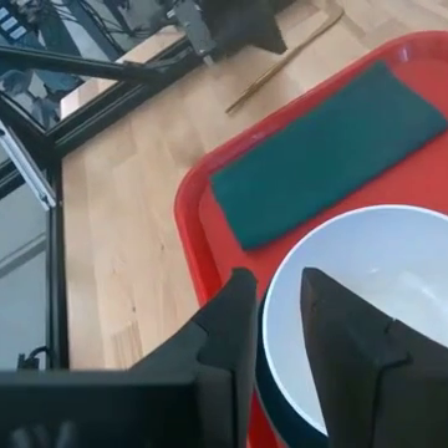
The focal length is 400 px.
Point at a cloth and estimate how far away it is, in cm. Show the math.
Pixel: (375, 122)
Edges: (228, 220), (416, 93)
Size in the image = sqrt((416 - 228)^2 + (220 - 93)^2) = 227 px
Real size: about 23.5 cm
Depth = focal length * real size / size in the image = 400 * 23.5 / 227 = 41.4 cm
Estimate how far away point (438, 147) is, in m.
0.375
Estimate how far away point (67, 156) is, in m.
0.671
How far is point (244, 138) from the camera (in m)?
0.472
